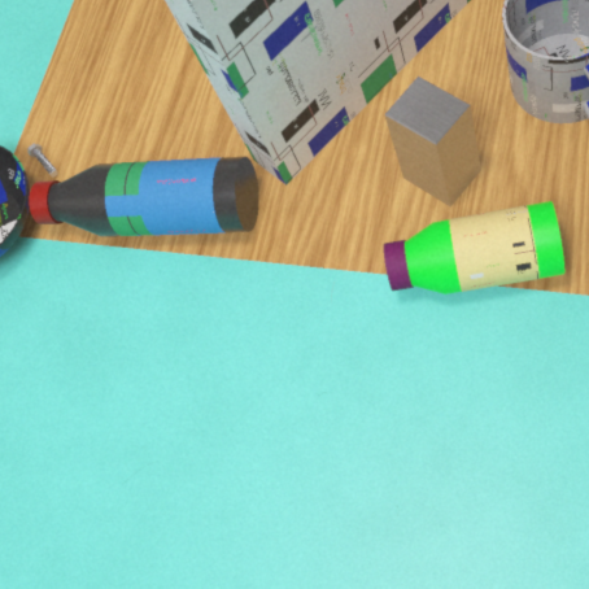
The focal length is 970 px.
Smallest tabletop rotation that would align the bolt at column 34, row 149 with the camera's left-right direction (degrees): 52 deg
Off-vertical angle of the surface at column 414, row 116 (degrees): 90 deg
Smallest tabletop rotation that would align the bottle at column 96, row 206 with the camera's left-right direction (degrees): 6 deg
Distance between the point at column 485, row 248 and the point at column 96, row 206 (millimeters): 256mm
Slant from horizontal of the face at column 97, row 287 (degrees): 0 deg
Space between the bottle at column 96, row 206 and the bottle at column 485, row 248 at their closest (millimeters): 95mm
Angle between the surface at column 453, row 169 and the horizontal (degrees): 90 deg
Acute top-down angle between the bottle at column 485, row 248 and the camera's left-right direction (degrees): 4 deg
